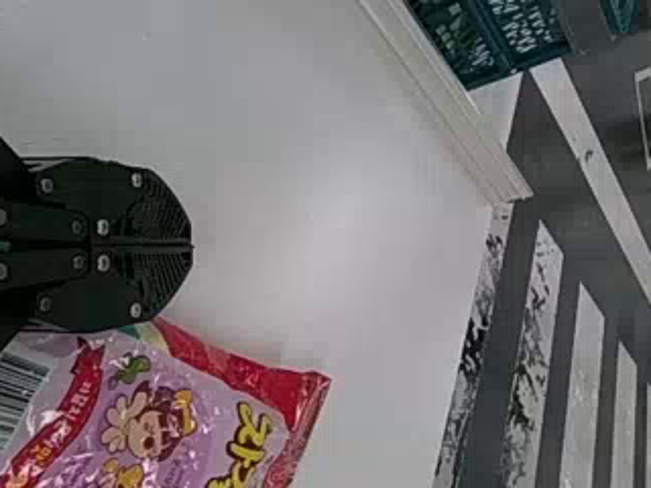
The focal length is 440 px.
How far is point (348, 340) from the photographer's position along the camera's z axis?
0.329m

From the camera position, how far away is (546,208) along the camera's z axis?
2.657 meters

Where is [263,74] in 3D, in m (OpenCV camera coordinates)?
(-0.042, -0.116, 0.300)

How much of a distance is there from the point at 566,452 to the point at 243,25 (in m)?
2.982

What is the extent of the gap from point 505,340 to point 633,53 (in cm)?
465.6

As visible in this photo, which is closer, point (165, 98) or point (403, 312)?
point (165, 98)

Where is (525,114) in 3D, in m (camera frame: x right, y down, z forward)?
(1.178, -0.761, 2.574)

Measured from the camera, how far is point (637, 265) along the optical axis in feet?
13.486

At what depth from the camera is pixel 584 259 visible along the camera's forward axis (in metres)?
3.068

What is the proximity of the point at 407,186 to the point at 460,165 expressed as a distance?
102mm

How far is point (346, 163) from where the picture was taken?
13.65 inches

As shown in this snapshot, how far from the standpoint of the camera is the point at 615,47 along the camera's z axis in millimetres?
4335

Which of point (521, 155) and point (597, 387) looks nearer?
point (521, 155)

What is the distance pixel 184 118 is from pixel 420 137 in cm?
23.9

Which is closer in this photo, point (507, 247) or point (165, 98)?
point (165, 98)

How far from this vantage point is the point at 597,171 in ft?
11.419

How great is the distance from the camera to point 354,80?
1.186 ft
